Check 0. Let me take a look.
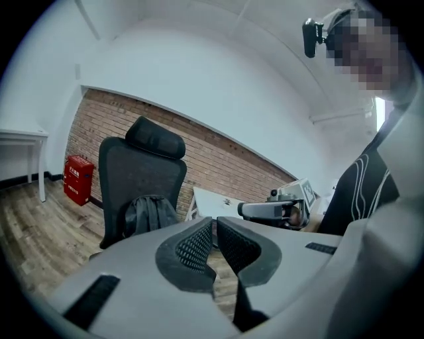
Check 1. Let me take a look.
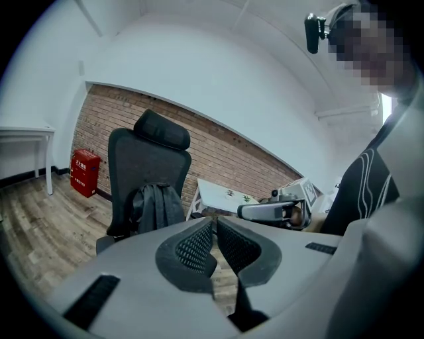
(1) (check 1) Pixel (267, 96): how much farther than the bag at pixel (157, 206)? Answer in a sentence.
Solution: The additional distance from the camera to pixel (267, 96), beyond the bag at pixel (157, 206), is 66.6 centimetres.
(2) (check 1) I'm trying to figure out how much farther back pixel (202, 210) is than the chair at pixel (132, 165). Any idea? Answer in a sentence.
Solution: Along the optical axis, pixel (202, 210) is offset behind the chair at pixel (132, 165) by 29.9 centimetres.
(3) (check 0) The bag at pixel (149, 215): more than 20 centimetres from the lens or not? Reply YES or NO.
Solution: YES
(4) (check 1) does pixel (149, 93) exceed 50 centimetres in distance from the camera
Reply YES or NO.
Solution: YES
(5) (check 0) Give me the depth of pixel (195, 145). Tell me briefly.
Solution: Pixel (195, 145) sits 110.7 centimetres from the camera.
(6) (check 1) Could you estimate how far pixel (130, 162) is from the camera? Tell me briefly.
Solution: In camera coordinates, pixel (130, 162) has a depth of 41.1 centimetres.
